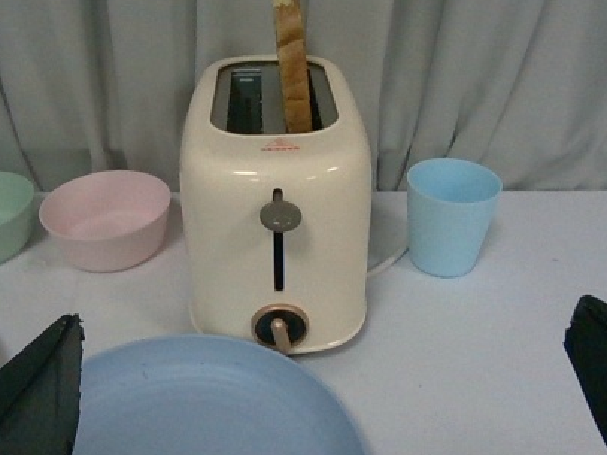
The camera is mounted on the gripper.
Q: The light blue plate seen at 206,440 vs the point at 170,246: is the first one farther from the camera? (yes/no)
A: no
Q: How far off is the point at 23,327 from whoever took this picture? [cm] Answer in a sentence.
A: The z-distance from the camera to the point at 23,327 is 46.0 cm.
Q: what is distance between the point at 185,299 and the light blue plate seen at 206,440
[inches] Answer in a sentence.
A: The real-world distance between the point at 185,299 and the light blue plate seen at 206,440 is approximately 5.7 in.
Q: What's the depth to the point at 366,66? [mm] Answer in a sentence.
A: The estimated depth of the point at 366,66 from the camera is 524 mm.
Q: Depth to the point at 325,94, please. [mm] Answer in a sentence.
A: The distance from the camera to the point at 325,94 is 448 mm.
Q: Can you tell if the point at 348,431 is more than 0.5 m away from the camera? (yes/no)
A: no
